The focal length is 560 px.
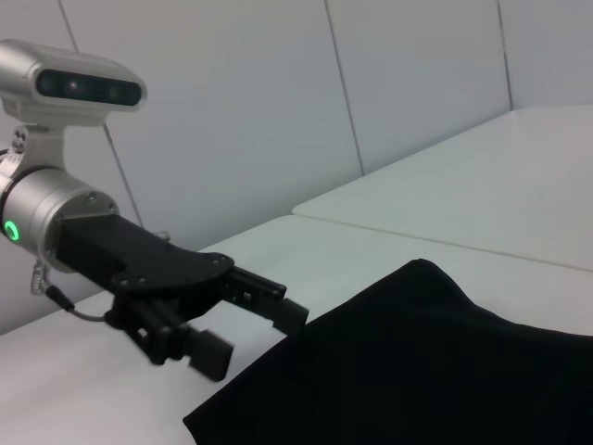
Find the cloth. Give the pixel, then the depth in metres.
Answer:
[435, 362], 0.396 metres

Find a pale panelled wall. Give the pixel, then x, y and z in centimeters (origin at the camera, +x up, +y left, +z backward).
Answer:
(417, 83), at (26.2, -21.6, -105.6)

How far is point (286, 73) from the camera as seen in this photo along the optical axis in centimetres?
90.6

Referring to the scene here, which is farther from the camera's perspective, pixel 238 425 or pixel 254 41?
pixel 254 41

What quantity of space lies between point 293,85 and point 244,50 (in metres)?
0.101

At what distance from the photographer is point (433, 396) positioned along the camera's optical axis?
37.1 cm

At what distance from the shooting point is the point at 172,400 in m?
0.450

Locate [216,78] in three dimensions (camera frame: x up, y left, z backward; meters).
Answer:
(0.217, 0.128, -0.840)

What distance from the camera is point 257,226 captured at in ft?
2.988

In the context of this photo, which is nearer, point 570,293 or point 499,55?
point 570,293

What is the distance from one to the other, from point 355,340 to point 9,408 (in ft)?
1.047

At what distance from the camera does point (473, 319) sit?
16.98 inches

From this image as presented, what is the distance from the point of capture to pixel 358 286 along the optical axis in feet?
1.852

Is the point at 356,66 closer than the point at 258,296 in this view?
No

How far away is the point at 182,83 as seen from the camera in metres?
0.813

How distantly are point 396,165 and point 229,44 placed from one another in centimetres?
36.6

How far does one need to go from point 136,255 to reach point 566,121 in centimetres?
86.5

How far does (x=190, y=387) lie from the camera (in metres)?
0.460

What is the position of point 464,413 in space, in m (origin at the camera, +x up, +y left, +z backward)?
(-0.118, -0.101, -0.351)
